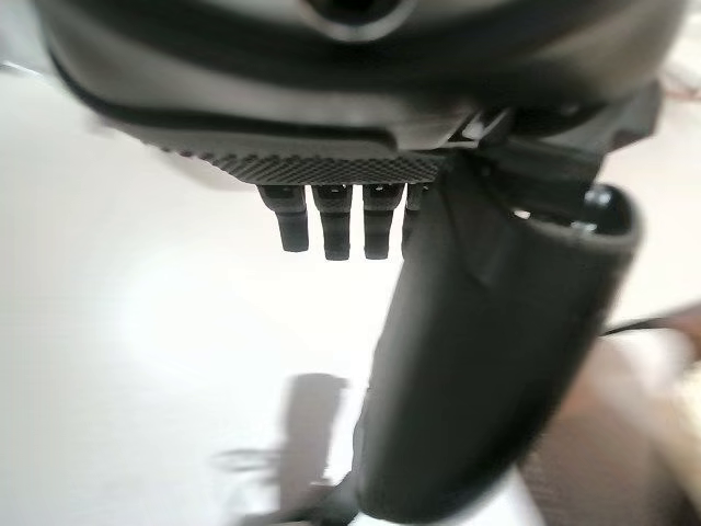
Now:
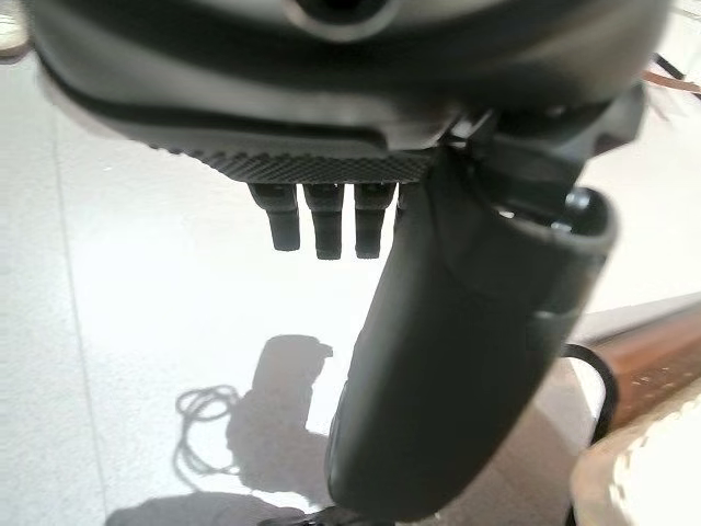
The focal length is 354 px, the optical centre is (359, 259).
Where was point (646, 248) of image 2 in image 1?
out of view
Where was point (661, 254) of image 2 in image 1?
out of view
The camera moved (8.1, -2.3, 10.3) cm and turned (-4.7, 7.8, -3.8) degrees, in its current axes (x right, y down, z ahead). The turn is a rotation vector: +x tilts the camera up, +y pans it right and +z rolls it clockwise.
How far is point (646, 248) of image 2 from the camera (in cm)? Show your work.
Same point in image 1: out of view, so can't triangulate
Depth ≈ 88.7 cm
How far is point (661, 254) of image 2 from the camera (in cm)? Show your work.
Same point in image 1: out of view, so can't triangulate
Depth ≈ 88.8 cm
